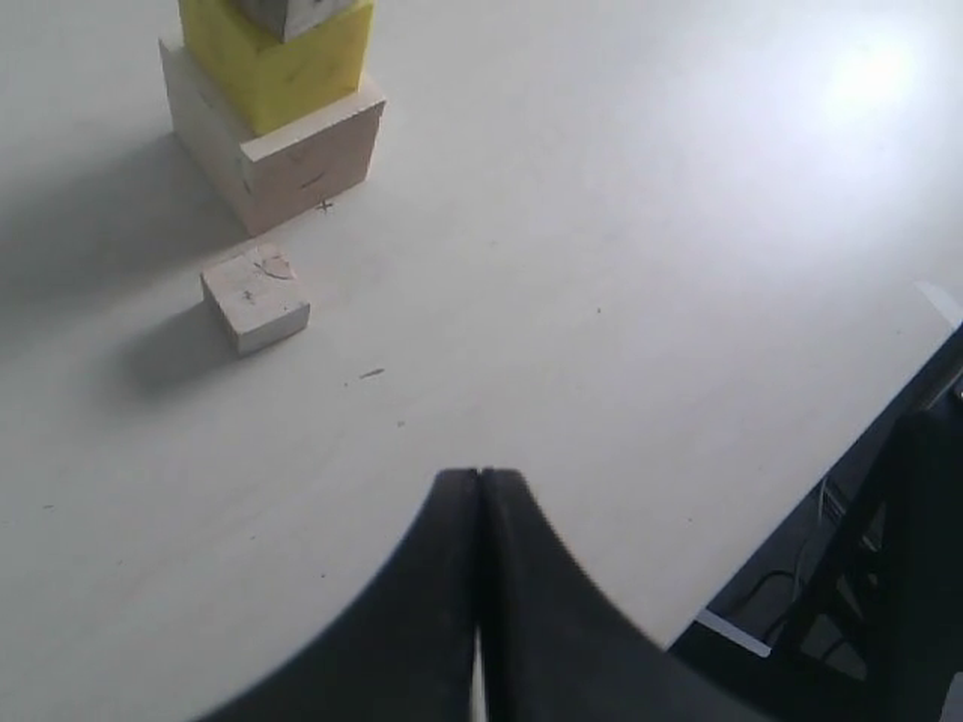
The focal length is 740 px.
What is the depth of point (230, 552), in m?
0.362
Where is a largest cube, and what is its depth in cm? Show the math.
Position in the image: (273, 176)
Edge pixels: (175, 128), (367, 167)
Size in the image = √((367 − 175)² + (167 − 128)²) = 196 px
True size ≈ 10.7 cm
Depth = focal length × true size ÷ size in the image = 740 × 10.7 ÷ 196 = 40.4 cm
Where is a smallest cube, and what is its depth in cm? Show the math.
Position in the image: (252, 289)
Edge pixels: (236, 257), (276, 341)
Size in the image = √((276 − 236)² + (341 − 257)²) = 93 px
True size ≈ 4.9 cm
Depth = focal length × true size ÷ size in the image = 740 × 4.9 ÷ 93 = 39.0 cm
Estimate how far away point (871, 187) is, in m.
0.568
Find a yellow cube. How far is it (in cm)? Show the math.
Position in the image: (276, 81)
Edge pixels: (202, 67), (361, 67)
Size in the image = 361 − 202 = 159 px
True size ≈ 7.3 cm
Depth = focal length × true size ÷ size in the image = 740 × 7.3 ÷ 159 = 34.0 cm
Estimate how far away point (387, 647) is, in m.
0.069
